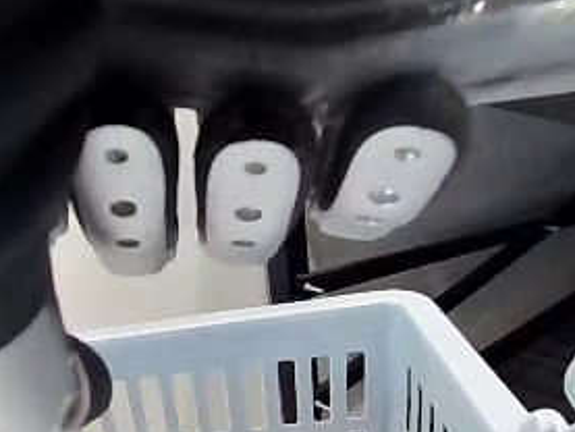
depth at point x=77, y=385 ... 9.8 centimetres
depth reading for point x=524, y=73 ... 7.8 centimetres
point x=409, y=376 or point x=125, y=171 farther away ... point x=409, y=376
point-to-point distance point x=409, y=376–point x=125, y=171 ... 20.8 centimetres
point x=9, y=244 distance from lens ... 6.4 centimetres
